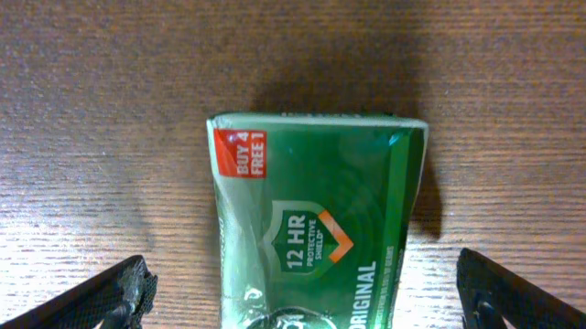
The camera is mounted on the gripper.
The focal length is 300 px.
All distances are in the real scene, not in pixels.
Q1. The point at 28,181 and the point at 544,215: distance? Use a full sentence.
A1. The 3D distance between the point at 28,181 and the point at 544,215 comes to 184 millimetres.

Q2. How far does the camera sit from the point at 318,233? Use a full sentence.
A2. The range from the camera to the point at 318,233 is 72 millimetres.

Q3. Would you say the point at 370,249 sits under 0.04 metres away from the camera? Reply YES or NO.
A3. NO.

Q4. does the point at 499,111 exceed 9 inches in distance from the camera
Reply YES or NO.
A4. NO.

